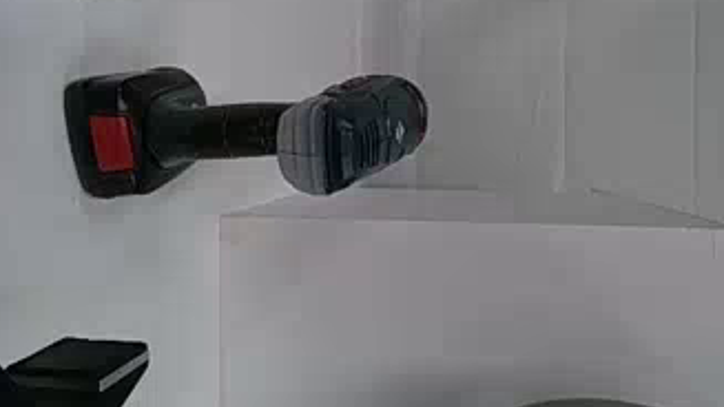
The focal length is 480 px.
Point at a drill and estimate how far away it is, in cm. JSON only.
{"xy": [355, 138], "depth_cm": 20.7}
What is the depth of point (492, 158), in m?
0.933
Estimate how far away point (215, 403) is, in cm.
40.0
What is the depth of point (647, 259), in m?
0.346
